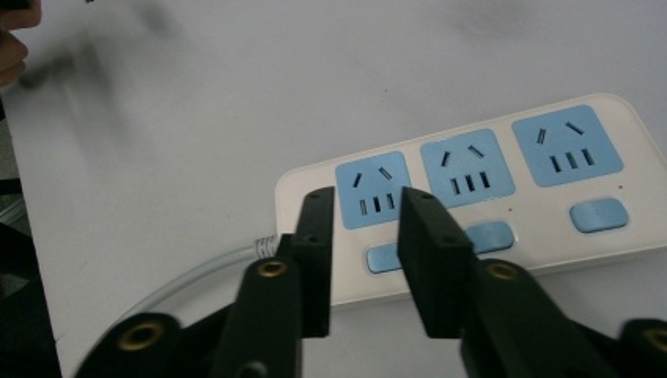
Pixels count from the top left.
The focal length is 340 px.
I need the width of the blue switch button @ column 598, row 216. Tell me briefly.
My estimate is 1.2 centimetres.

